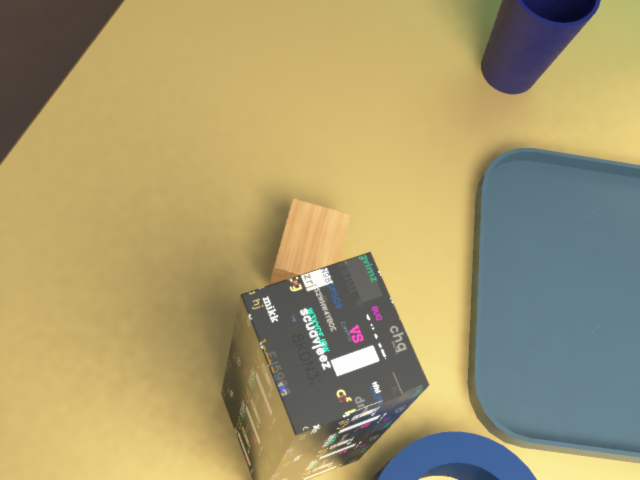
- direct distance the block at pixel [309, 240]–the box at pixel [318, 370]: 21.1cm
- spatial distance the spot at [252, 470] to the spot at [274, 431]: 13.1cm
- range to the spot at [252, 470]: 62.1cm
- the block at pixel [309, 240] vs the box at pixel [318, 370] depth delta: 20.2cm
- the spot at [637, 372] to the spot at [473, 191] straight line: 17.5cm
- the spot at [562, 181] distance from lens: 74.9cm
